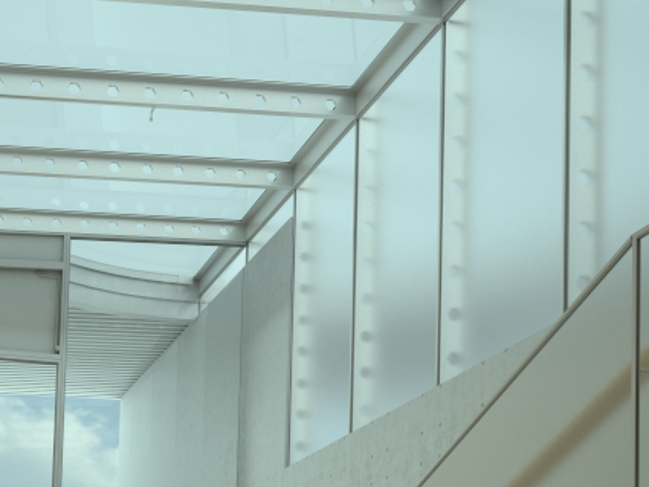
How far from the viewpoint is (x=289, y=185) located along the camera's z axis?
12891mm

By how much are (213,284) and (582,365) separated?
10.4 metres

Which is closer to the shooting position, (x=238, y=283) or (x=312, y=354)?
(x=312, y=354)

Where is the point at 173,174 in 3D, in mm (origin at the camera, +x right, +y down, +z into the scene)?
(-1408, -617, 12570)

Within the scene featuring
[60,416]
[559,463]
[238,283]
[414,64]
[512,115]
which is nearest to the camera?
[559,463]

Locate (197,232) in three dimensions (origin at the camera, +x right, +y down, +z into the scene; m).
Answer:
(-1.39, -0.11, 14.79)

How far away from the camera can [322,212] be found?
12.0m

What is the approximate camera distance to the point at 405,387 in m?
9.54

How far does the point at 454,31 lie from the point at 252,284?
490 cm

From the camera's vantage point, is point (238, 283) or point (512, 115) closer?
point (512, 115)

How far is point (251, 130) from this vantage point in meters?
12.1

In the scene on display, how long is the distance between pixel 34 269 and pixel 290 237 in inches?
111

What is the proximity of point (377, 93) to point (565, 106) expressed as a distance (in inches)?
128

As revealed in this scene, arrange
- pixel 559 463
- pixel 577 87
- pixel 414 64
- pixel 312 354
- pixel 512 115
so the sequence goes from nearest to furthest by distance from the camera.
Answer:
pixel 559 463 → pixel 577 87 → pixel 512 115 → pixel 414 64 → pixel 312 354

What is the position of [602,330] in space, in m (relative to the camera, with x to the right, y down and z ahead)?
(0.79, 0.26, 3.88)

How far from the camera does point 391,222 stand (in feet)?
33.7

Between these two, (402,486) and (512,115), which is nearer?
(512,115)

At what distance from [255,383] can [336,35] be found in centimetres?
413

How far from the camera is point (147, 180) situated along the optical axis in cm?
1250

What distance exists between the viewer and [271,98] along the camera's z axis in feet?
36.7

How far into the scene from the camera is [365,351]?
10445 millimetres

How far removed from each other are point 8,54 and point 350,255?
10.2 feet

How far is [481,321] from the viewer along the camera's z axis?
848 cm
